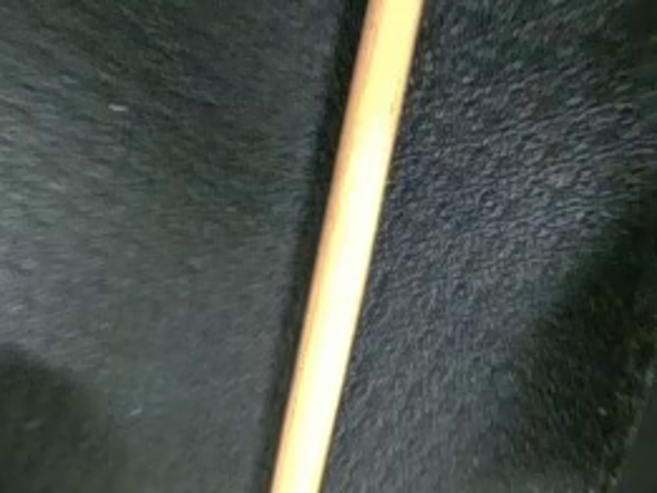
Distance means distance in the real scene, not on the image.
How much is the distance from point column 482, row 315 to point column 44, row 348? -> Approximately 2.8 inches.
How much is the distance from point column 638, row 220 to point column 308, row 348? -> Approximately 2.0 inches.
How much is the distance from point column 539, row 101 to point column 127, row 44? -> Approximately 2.2 inches.
